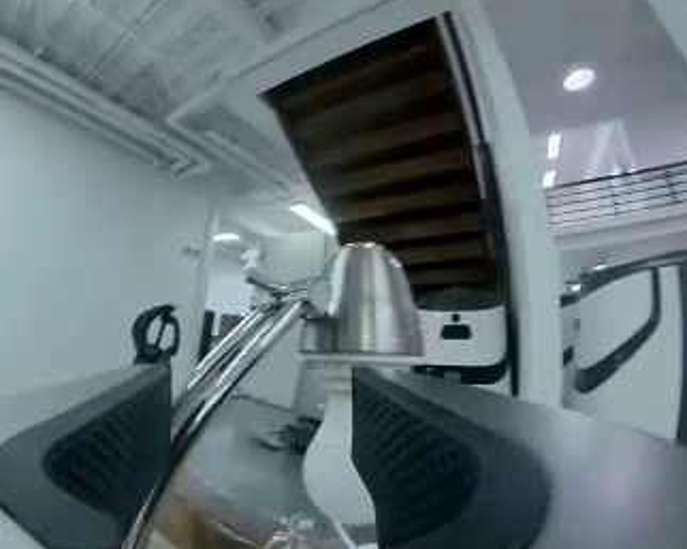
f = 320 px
Looking through the camera, the point at (496, 101) is about 1.10 m away.
A string stretched from the point at (414, 135) to the point at (276, 404) would measure 2.77 m.
Seen from the camera, the point at (276, 404) lies at a depth of 3.22 m.
The z-distance from the camera to the point at (414, 135) is 1.96 m.
Comparing how far the point at (112, 297) and the point at (56, 73) are from the camera, the nearer is the point at (56, 73).
From the point at (489, 197) to the point at (148, 69) it is 2.61 m.
The depth of the point at (148, 69) is 1.71 m.
In the real scene, the point at (112, 297) and the point at (496, 101) are separated by 2.74 m, point to point.
